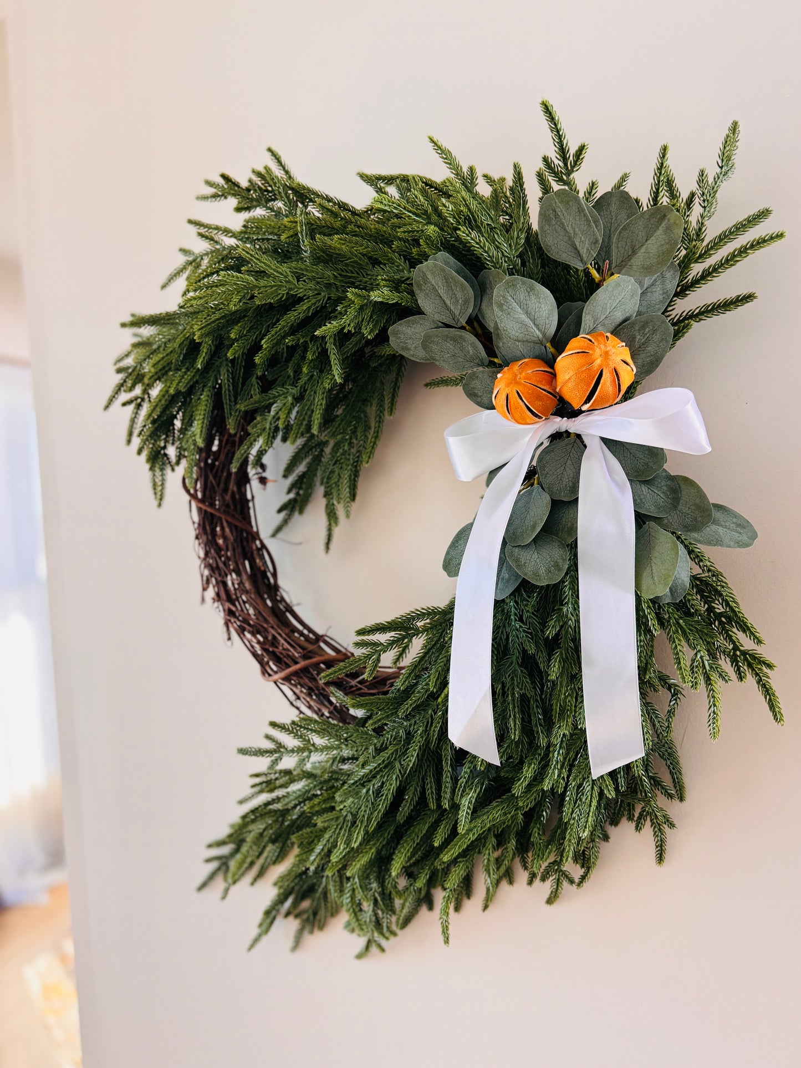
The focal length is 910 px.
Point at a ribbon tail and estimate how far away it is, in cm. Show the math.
Location: (608, 609)
Endpoints: (595, 436), (614, 766)
Apparent span = √((614 - 595)² + (766 - 436)²) = 331 px
True span ≈ 22.4 cm
Distance = focal length · true span / apparent span = 910 · 22.4 / 331 = 61.6 cm
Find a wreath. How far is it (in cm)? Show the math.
Location: (519, 556)
Endpoints: (442, 146), (442, 935)
Apparent span = 935 - 146 = 789 px
True span ≈ 60.9 cm
Distance = focal length · true span / apparent span = 910 · 60.9 / 789 = 70.2 cm
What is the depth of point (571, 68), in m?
0.760
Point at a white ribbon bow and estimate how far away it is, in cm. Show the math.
Location: (596, 565)
Endpoints: (496, 760), (590, 411)
Apparent span = √((590 - 496)² + (760 - 411)²) = 361 px
True span ≈ 24.6 cm
Distance = focal length · true span / apparent span = 910 · 24.6 / 361 = 62.0 cm
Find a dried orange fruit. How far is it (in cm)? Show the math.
Location: (594, 371)
Endpoints: (564, 397), (624, 344)
Apparent span = √((624 - 564)² + (397 - 344)²) = 80 px
True span ≈ 5.3 cm
Distance = focal length · true span / apparent span = 910 · 5.3 / 80 = 60.3 cm
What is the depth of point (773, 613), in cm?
68.5
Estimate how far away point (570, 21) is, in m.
0.760
